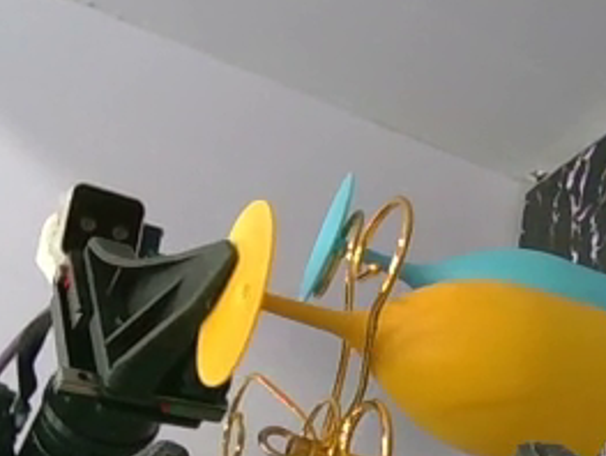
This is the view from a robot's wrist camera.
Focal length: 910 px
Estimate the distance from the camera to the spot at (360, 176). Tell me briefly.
Estimated at 101.2 centimetres.
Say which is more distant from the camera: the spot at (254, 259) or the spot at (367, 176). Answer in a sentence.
That's the spot at (367, 176).
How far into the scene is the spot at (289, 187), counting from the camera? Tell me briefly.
Roughly 97.8 centimetres from the viewpoint.
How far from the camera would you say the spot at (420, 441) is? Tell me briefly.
About 91.8 centimetres.
